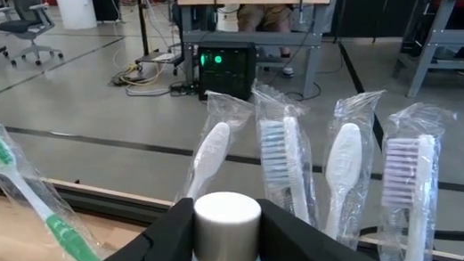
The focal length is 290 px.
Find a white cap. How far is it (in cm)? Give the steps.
Pixel: (227, 211)
Edges: (195, 234), (257, 234)
Apparent size = 257 - 195 = 62 px
Actual size ≈ 2.0 cm
Depth = focal length × actual size / apparent size = 290 × 2.0 / 62 = 9.4 cm
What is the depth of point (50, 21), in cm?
403.2
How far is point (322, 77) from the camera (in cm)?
318.8
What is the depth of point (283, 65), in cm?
303.3
